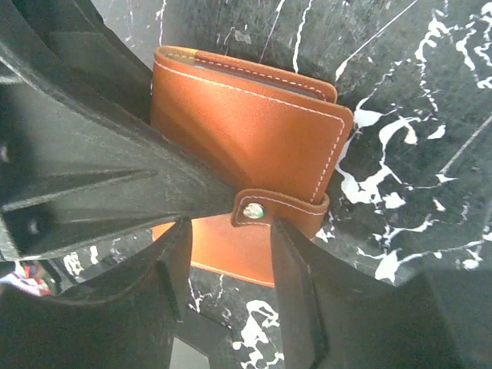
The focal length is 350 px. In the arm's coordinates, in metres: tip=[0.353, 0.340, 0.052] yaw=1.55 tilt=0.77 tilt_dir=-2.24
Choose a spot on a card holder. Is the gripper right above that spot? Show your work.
Card holder: pixel (253, 115)
Where the gripper would land: (259, 193)
Gap right in the picture ≈ 0.016 m
Gap up in the picture ≈ 0.047 m
Picture right, in the arm's axes = (cos(yaw), sin(yaw)) = (cos(1.55), sin(1.55)) = (0.021, 1.000)
Picture up, in the arm's axes = (-sin(yaw), cos(yaw)) = (-1.000, 0.021)
Move = gap right * picture right + gap up * picture up = 0.016 * (0.021, 1.000) + 0.047 * (-1.000, 0.021) = (-0.047, 0.017) m
New position = tip + move = (0.353, 0.340) + (-0.047, 0.017) = (0.306, 0.357) m
Distance to move = sqrt((-0.047)^2 + 0.017^2) = 0.050 m
Lined up (within 0.02 m)? 0.050 >= 0.02, so no
